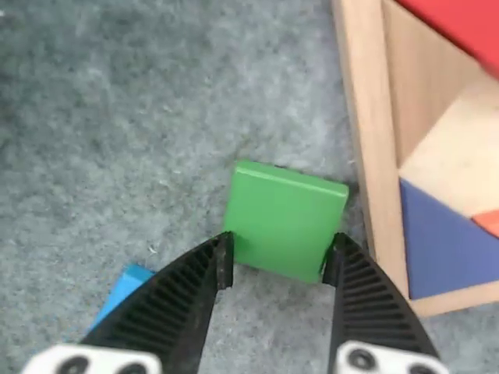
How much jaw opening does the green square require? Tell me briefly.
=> The green square has a width of 4 cm.
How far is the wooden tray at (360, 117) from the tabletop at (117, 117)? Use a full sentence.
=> In the real scene, the wooden tray and the tabletop are separated by 8 cm, point to point.
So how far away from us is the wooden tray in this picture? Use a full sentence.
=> The photo places the wooden tray at a depth of 11 cm.
